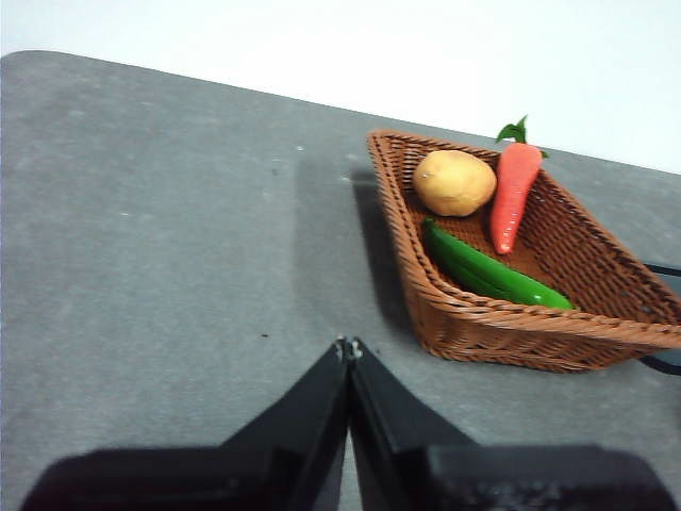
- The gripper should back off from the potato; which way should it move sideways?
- Left
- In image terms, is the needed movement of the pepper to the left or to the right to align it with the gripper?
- Left
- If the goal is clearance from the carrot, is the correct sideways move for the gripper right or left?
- Left
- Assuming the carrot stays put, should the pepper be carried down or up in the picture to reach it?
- Up
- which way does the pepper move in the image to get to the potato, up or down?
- Up
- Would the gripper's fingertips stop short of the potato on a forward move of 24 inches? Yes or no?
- No
